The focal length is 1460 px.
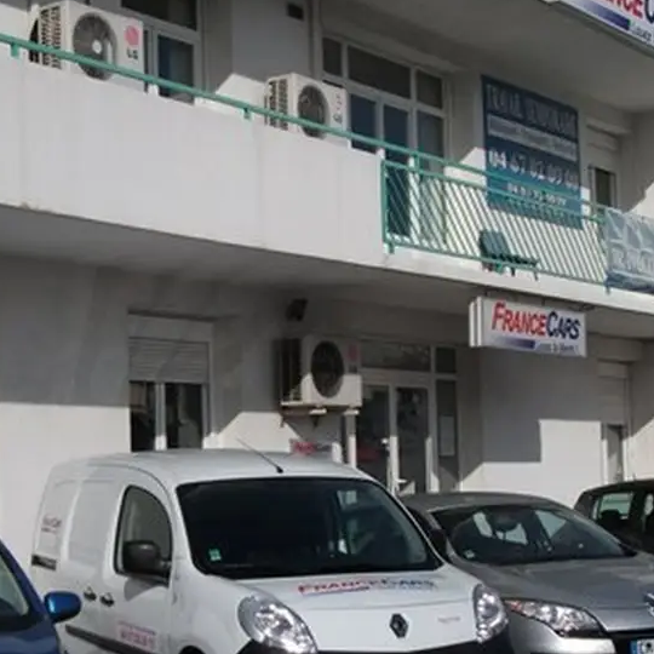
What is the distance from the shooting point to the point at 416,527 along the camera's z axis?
9272mm

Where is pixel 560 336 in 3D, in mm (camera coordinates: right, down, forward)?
(2781, 114, 17628)

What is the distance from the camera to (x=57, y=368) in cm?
1327

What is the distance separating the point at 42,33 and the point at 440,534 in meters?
5.94

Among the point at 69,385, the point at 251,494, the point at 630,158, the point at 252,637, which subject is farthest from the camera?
the point at 630,158

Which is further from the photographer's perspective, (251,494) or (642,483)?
(642,483)

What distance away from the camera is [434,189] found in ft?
54.7

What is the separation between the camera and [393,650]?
769 centimetres

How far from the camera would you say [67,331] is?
13.4 meters

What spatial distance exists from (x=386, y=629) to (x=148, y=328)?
725cm

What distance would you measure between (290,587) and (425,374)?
1079cm

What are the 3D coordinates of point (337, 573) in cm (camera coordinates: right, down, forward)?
(6, 144, 847)

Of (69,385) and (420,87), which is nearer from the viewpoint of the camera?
(69,385)

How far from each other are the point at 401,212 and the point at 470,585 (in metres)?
7.27

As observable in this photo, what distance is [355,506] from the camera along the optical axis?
930 centimetres

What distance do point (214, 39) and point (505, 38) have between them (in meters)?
5.03

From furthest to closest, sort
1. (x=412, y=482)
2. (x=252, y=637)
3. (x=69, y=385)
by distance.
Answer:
(x=412, y=482) > (x=69, y=385) > (x=252, y=637)

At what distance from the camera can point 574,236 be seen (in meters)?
18.9

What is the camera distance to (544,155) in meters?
21.1

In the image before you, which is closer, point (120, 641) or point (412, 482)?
point (120, 641)

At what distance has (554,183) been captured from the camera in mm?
21204

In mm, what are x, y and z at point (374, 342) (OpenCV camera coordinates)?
(575, 185, 17652)

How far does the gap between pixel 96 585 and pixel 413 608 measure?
2390 mm
